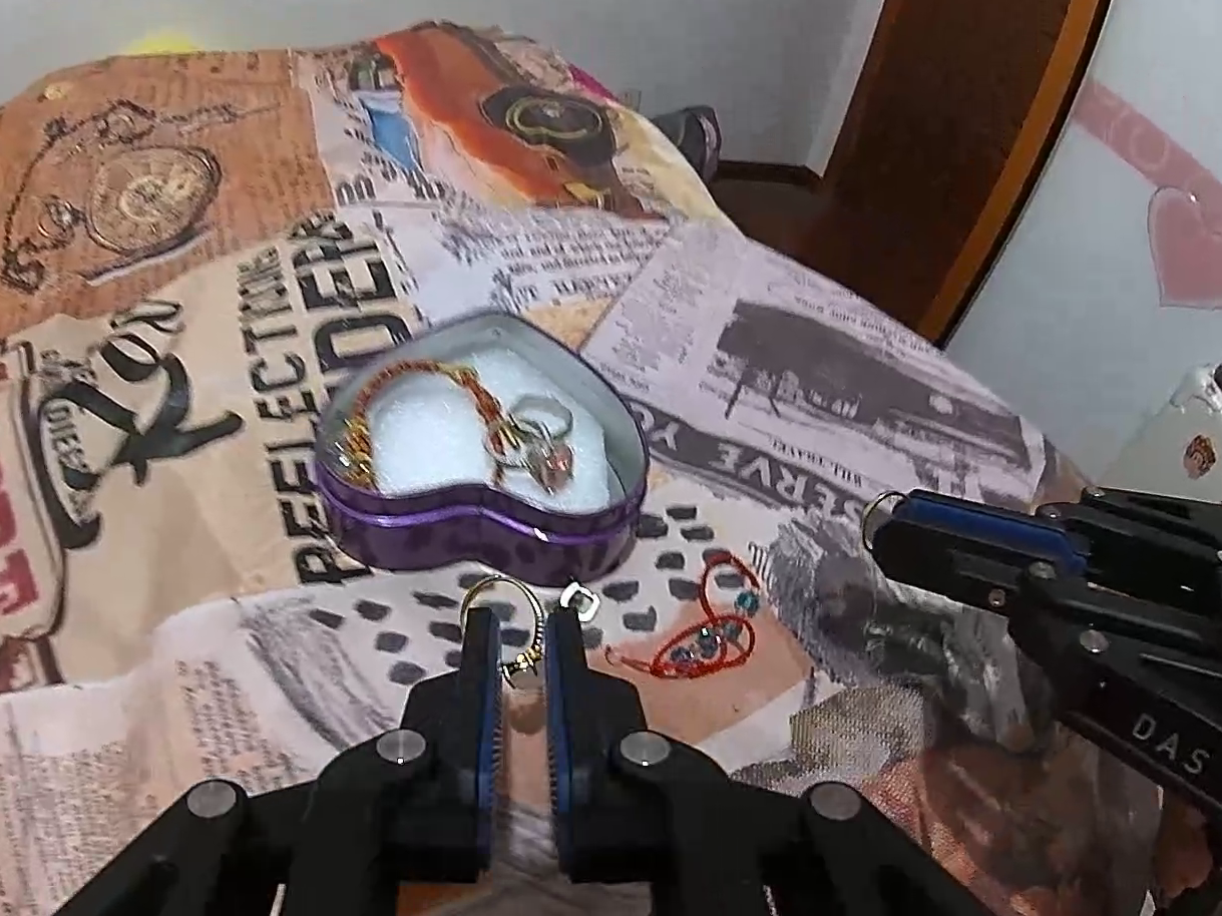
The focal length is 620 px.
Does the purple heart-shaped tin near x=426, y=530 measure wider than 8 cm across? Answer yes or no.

yes

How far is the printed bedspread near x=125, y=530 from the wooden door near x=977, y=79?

208.0 cm

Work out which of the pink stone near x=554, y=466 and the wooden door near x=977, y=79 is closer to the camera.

the pink stone

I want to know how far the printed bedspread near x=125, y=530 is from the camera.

17.5 cm

